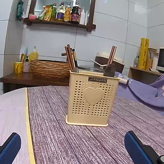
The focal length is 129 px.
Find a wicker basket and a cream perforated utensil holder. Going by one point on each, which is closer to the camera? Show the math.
Wicker basket: pixel (50, 68), depth ≈ 94.9 cm
Cream perforated utensil holder: pixel (92, 97), depth ≈ 35.6 cm
Depths: 35.6 < 94.9
Answer: cream perforated utensil holder
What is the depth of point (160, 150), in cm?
26.9
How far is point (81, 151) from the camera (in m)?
0.268
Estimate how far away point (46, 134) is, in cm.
31.2
